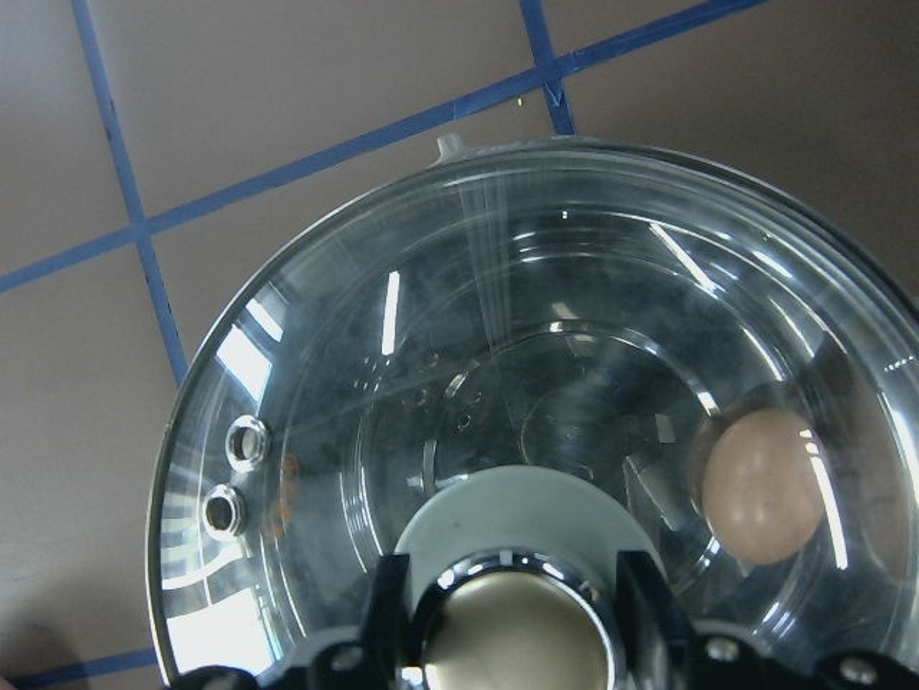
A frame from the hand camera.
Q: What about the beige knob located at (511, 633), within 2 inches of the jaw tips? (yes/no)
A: Yes
